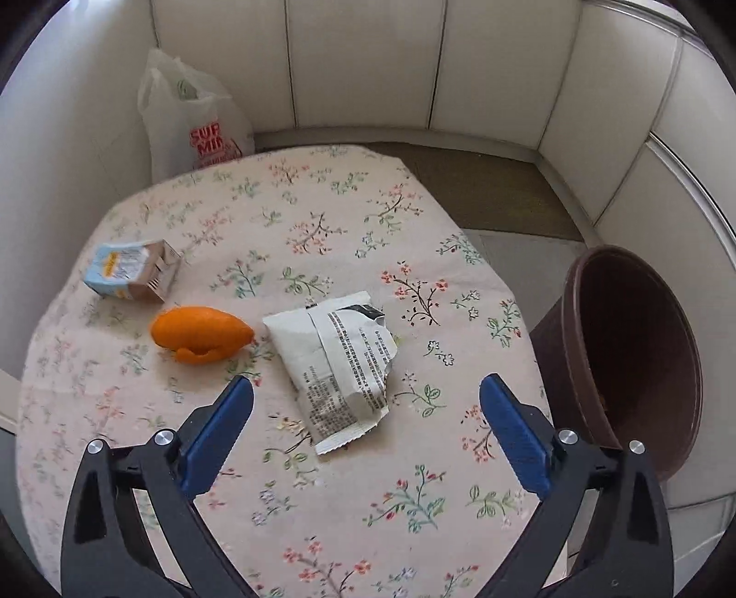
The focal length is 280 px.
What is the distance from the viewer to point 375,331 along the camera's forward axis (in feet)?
0.584

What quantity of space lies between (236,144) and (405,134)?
51.0 centimetres

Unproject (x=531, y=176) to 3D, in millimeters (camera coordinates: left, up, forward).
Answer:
(-570, 430, 801)

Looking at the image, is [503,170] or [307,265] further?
[503,170]

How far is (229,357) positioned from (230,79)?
0.813 metres

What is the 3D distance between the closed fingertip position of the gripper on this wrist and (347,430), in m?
0.059

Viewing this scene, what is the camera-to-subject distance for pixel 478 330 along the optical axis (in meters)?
0.210

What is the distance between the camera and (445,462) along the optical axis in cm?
15.7

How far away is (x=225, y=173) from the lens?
316 millimetres

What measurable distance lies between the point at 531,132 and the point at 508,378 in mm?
924

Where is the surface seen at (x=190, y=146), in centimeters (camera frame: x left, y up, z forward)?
(44.5, 38.6, 53.2)

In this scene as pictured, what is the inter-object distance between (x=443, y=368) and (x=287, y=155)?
32.1 centimetres

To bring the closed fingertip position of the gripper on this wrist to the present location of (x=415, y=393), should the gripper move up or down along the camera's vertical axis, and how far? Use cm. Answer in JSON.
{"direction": "down", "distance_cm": 2.5}

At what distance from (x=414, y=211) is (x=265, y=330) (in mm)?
183

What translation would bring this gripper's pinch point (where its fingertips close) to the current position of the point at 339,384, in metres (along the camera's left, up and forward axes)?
(0.018, -0.014, 0.035)

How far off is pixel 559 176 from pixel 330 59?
0.781 m

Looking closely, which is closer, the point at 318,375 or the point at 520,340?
the point at 318,375

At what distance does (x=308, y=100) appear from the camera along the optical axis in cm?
65.9

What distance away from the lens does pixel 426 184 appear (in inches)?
28.34

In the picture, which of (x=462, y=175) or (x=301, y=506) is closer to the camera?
(x=301, y=506)

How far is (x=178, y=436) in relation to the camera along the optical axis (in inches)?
2.45

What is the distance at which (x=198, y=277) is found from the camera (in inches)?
8.97

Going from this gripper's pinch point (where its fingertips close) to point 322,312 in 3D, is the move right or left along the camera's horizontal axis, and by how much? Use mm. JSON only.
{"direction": "left", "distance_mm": 31}

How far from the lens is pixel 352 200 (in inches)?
11.18

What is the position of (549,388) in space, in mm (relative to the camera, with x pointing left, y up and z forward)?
(-154, -74, 198)

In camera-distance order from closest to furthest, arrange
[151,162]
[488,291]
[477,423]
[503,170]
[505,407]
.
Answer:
[505,407] → [477,423] → [488,291] → [151,162] → [503,170]

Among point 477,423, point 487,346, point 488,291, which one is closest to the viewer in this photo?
point 477,423
